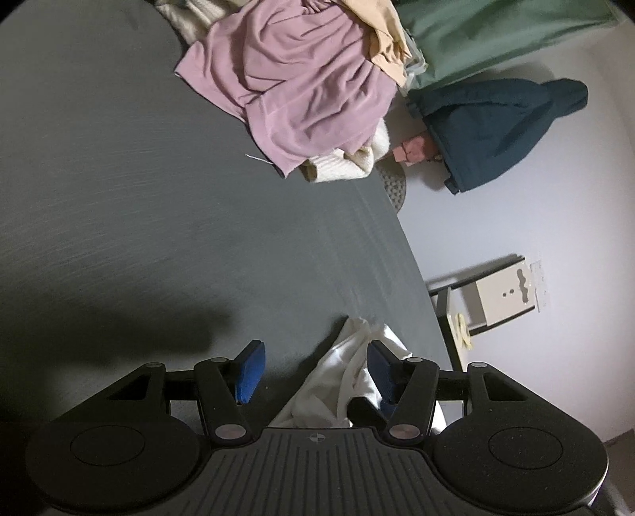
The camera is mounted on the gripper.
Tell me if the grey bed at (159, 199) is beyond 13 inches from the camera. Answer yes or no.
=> No
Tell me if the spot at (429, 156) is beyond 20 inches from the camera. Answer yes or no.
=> Yes
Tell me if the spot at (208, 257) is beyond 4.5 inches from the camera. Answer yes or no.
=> Yes
